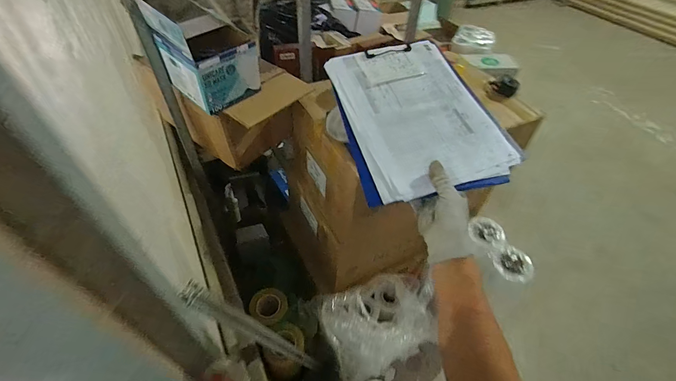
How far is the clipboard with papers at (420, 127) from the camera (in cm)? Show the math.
Edge pixels: (359, 179), (521, 147)
Real span ≈ 28.0 cm
Span in the image = √((521 - 359)² + (179 - 147)²) = 165 px
Focal length ≈ 310 px
Distance = focal length × real span / span in the image = 310 × 28.0 / 165 = 52.6 cm
